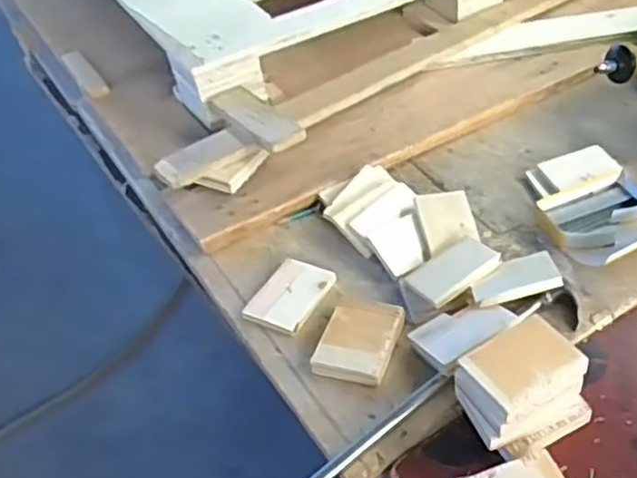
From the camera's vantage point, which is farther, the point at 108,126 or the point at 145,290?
the point at 145,290

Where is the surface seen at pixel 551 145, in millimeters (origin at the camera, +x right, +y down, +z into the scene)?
(309, -123, 914)

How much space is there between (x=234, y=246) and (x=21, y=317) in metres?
1.043

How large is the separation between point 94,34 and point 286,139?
1.495ft

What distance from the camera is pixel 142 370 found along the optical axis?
156.1 cm

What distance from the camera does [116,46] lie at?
3.803 feet

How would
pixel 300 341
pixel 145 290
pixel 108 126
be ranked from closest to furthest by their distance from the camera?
pixel 300 341, pixel 108 126, pixel 145 290

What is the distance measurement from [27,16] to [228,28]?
1.566 feet

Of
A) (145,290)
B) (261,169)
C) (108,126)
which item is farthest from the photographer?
(145,290)

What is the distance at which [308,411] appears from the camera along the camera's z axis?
67.2 cm

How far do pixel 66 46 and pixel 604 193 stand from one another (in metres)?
0.830

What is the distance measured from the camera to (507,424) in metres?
0.550

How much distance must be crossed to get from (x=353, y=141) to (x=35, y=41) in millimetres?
634

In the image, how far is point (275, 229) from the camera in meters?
0.862

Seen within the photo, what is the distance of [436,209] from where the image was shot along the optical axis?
0.800m

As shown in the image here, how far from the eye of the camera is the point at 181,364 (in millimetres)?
1558

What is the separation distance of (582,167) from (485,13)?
14.13 inches

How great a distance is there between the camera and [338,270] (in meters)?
0.805

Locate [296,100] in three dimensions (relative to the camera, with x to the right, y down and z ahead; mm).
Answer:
(-22, -178, 976)

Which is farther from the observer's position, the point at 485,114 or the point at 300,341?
the point at 485,114

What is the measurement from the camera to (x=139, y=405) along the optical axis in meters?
1.485

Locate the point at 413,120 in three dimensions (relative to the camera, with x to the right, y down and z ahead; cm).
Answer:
(12.9, -15.3, 94.4)
